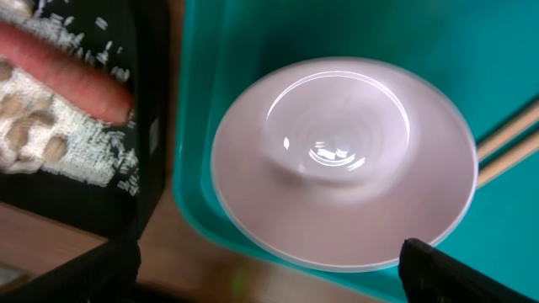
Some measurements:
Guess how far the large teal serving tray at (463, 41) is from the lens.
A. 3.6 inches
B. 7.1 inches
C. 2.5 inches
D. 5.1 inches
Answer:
D
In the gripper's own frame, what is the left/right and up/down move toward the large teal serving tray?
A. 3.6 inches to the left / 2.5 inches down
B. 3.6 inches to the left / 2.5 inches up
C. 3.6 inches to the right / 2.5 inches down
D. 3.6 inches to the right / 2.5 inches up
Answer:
D
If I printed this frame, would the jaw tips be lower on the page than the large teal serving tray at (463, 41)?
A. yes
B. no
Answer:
A
